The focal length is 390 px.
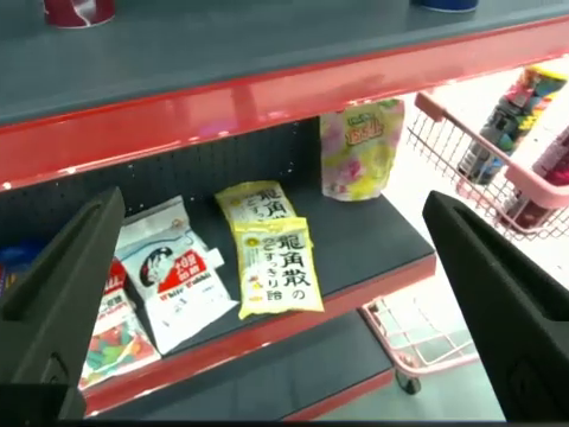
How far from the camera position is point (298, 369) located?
95.0 centimetres

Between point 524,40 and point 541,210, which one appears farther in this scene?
point 541,210

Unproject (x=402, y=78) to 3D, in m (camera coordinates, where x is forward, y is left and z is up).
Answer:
(0.348, -0.101, 0.116)

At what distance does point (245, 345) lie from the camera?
603 millimetres

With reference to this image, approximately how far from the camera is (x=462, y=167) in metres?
0.720

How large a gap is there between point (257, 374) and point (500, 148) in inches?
27.51

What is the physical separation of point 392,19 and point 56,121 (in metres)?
0.299

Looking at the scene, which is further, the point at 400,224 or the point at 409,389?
the point at 409,389

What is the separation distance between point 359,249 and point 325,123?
0.238 m

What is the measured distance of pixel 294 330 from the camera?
2.069 feet

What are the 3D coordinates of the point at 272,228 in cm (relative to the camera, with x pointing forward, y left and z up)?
(70.5, 2.5, -2.8)

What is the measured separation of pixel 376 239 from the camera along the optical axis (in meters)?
0.738

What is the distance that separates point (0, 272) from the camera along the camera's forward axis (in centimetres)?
57.9

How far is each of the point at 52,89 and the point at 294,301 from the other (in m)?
0.449

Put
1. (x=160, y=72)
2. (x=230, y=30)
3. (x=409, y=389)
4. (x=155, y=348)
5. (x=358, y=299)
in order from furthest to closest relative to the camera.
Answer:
(x=409, y=389)
(x=358, y=299)
(x=155, y=348)
(x=230, y=30)
(x=160, y=72)

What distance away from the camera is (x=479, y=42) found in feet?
1.220

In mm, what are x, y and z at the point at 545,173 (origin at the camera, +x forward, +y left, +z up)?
(587, -368, 56)

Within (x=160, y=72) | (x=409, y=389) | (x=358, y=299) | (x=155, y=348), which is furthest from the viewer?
(x=409, y=389)

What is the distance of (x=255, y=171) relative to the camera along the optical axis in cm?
78.5

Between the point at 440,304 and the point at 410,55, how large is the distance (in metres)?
1.064

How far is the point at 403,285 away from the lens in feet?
2.357

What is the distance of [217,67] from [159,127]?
0.205 feet

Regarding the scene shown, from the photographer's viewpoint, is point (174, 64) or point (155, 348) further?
point (155, 348)
